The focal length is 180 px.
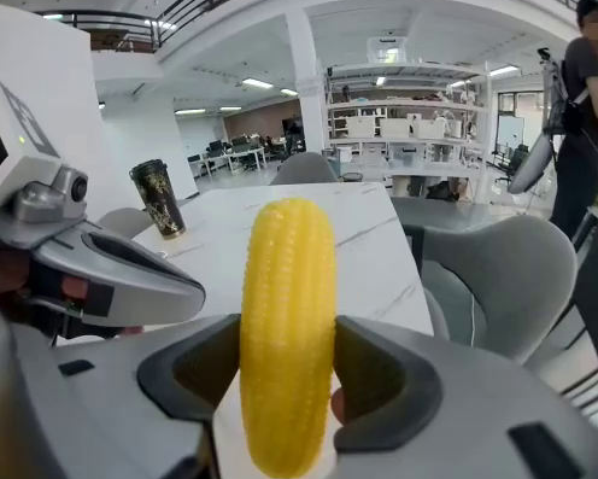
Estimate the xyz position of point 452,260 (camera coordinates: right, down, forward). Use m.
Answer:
(0.460, 0.066, 0.463)

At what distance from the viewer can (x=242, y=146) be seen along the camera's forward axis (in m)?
5.46

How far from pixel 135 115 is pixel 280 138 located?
14.555 feet

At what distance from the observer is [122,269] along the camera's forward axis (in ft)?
0.26

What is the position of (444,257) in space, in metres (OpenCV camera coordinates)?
(0.444, 0.059, 0.484)

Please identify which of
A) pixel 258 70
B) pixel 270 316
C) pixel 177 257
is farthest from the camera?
pixel 258 70

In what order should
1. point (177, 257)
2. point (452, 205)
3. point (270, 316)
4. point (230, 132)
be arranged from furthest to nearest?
point (230, 132) > point (452, 205) > point (177, 257) > point (270, 316)

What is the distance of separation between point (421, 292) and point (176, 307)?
9.93 inches

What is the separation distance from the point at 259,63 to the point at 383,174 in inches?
145.74

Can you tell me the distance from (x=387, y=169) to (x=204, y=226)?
2.27 meters

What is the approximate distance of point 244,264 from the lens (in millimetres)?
290

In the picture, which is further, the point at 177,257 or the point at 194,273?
the point at 177,257

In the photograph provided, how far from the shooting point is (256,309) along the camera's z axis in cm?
7.9

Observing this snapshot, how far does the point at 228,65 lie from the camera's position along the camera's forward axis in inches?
108.96

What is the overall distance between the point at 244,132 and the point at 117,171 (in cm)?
463.9

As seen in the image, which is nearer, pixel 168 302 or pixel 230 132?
pixel 168 302

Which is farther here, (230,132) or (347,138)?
(230,132)

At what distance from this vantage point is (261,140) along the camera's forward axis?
234.20 inches

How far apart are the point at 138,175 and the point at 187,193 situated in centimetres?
493.7

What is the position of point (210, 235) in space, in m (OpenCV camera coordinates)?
(-0.200, -0.007, 0.384)

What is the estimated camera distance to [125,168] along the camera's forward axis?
267.7cm

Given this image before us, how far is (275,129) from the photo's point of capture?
5668 millimetres

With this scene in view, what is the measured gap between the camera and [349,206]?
41.8 centimetres
